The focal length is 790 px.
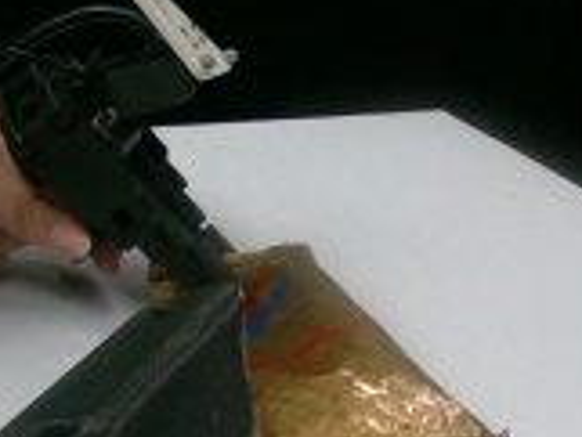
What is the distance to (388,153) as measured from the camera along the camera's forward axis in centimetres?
65.8

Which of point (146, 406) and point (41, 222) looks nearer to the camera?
point (146, 406)

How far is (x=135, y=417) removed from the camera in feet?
0.241

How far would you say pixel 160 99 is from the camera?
369mm

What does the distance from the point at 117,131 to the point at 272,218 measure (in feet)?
0.541

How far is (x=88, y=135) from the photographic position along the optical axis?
0.359m

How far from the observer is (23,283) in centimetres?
43.0

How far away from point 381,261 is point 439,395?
0.184 m

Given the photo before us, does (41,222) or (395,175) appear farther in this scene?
(395,175)

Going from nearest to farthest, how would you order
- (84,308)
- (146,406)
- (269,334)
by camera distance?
(146,406)
(269,334)
(84,308)

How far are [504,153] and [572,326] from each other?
0.287m

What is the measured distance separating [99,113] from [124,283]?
0.337 feet

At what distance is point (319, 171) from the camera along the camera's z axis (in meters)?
0.603

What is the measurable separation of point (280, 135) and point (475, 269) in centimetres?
23.5

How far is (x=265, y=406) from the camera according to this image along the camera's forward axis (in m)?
0.318

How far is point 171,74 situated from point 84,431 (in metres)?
0.305

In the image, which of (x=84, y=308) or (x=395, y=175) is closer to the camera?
(x=84, y=308)

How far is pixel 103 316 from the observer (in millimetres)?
408

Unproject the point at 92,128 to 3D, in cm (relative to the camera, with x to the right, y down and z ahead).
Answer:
(-8.0, -3.7, 36.4)

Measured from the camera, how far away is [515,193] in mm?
616

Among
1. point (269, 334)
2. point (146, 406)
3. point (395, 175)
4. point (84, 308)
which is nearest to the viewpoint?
point (146, 406)

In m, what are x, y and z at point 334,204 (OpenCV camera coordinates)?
(0.032, -0.010, 0.557)

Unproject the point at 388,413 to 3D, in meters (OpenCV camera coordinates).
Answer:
(0.037, 0.076, 0.300)
